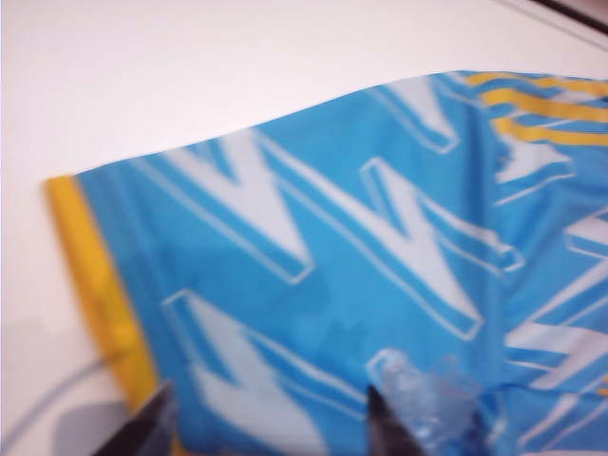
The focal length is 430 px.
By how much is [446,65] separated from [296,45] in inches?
3.89

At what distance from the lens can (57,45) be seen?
187 mm

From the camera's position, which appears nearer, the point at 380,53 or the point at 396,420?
the point at 396,420

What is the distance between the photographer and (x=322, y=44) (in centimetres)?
24.4

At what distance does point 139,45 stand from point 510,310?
0.731 feet

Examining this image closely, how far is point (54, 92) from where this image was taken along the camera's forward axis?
181mm

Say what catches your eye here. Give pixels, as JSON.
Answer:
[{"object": "streaked jersey", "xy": [314, 247]}]

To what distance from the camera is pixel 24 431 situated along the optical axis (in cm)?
14.5

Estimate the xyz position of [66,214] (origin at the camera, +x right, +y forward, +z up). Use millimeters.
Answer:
(-95, 168, 6)

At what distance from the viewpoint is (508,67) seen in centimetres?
29.1

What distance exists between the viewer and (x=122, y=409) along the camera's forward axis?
0.157 m

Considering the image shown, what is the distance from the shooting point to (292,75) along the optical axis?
0.228 m

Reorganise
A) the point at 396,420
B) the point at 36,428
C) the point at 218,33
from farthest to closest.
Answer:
the point at 218,33 > the point at 36,428 > the point at 396,420

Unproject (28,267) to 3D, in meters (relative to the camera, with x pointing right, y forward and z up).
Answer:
(-0.104, 0.159, -0.014)

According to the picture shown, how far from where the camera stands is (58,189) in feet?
0.556

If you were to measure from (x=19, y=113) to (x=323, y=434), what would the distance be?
17.8cm
